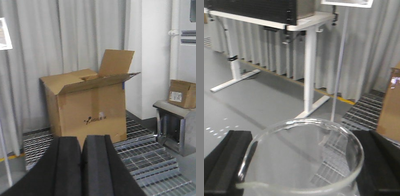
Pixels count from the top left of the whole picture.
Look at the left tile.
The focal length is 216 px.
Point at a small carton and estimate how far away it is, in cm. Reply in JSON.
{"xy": [183, 93], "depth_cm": 171.7}
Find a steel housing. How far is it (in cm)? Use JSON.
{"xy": [176, 127], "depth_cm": 175.5}
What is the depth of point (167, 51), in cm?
205.2
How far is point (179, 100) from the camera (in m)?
1.747
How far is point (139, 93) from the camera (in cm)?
215.9
